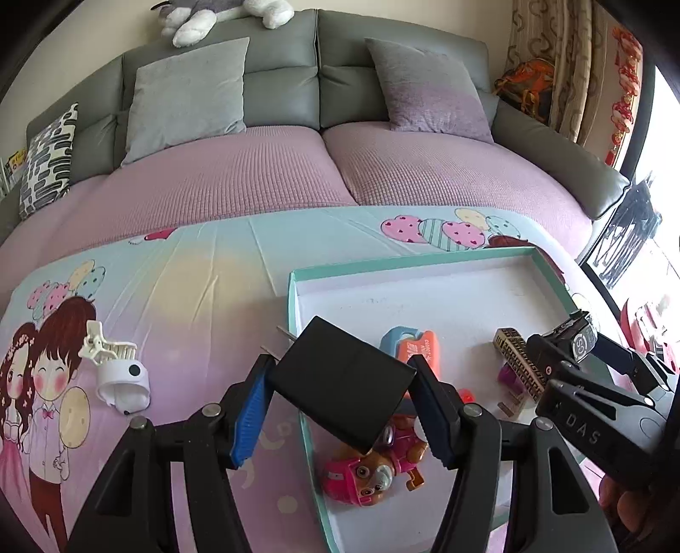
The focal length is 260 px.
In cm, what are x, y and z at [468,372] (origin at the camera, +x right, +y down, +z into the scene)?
(10.6, 6.5, 18.8)

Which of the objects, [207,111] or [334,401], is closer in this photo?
[334,401]

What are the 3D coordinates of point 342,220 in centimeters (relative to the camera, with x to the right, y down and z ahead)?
(0.4, -9.1, 31.8)

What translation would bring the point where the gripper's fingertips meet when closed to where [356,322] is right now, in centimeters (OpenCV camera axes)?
(1.5, -1.1, 8.6)

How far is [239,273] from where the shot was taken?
0.249 m

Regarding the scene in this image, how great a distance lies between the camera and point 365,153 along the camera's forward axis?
0.511 metres

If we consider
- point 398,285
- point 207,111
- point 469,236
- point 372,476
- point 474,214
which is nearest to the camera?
point 372,476

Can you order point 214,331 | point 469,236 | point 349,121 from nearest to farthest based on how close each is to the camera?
1. point 214,331
2. point 469,236
3. point 349,121

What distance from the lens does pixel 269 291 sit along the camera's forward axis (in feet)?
0.777

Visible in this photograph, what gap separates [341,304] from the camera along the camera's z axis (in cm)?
22.8

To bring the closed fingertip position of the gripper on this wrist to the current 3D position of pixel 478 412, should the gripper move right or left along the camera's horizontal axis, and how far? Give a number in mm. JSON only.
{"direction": "right", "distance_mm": 46}

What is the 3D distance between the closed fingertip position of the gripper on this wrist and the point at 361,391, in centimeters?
3.6

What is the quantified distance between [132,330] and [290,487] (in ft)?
0.668

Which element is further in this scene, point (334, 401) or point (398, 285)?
point (398, 285)

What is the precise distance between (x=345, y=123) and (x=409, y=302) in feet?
2.509

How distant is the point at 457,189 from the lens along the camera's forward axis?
419 mm

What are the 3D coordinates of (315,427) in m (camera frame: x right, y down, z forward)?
(-0.016, 0.093, 0.163)

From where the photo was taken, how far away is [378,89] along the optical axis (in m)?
0.651

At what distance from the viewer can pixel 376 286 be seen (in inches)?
9.44

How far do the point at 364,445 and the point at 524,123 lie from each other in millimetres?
1210

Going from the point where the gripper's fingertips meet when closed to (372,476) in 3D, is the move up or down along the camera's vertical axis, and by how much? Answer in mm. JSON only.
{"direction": "down", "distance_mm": 65}

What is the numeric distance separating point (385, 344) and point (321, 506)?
0.117 meters

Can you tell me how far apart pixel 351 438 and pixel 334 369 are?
0.029 m

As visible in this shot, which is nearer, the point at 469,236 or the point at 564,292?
the point at 564,292

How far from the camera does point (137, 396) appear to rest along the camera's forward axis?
0.152m

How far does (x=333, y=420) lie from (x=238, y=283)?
0.188m

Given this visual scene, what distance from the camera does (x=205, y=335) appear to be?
20.4 cm
